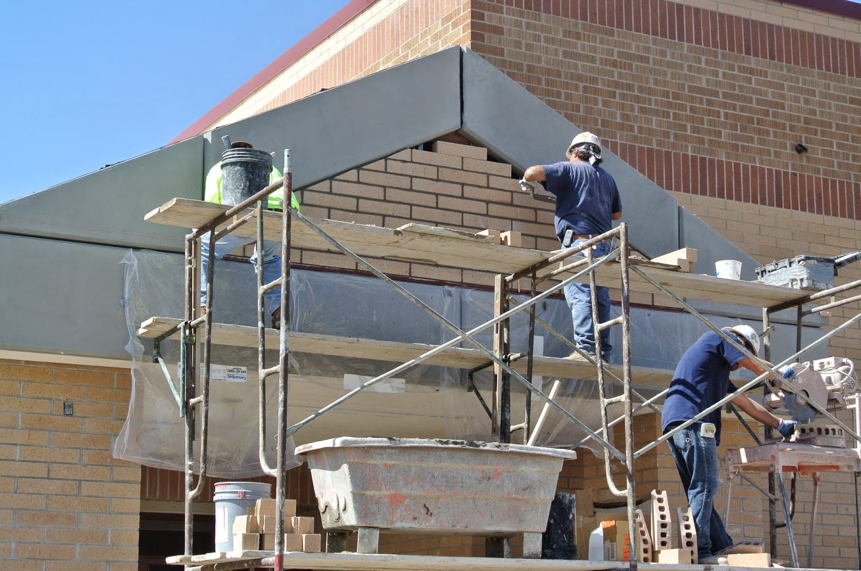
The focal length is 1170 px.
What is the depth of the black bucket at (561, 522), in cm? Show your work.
Opposite edges: (559, 492), (559, 559)
Physical size: about 37.5 cm
Apparent size = 559 - 492 = 67 px
Distance from the camera = focal length * physical size / apparent size = 1170 * 37.5 / 67 = 654.9 cm
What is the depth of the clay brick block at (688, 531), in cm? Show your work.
Opposite edges: (687, 507), (692, 561)
Physical size: about 31.1 cm
Apparent size = sqrt((692 - 687)^2 + (561 - 507)^2) = 54 px
Distance from the camera = focal length * physical size / apparent size = 1170 * 31.1 / 54 = 673.8 cm
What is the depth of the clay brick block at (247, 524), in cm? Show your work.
Opposite edges: (232, 525), (258, 525)
Physical size: about 12.9 cm
Apparent size = 258 - 232 = 26 px
Distance from the camera = focal length * physical size / apparent size = 1170 * 12.9 / 26 = 580.5 cm
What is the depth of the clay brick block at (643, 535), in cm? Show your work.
Opposite edges: (641, 509), (642, 562)
Physical size: about 30.2 cm
Apparent size = sqrt((642 - 641)^2 + (562 - 509)^2) = 53 px
Distance from the camera = focal length * physical size / apparent size = 1170 * 30.2 / 53 = 666.7 cm
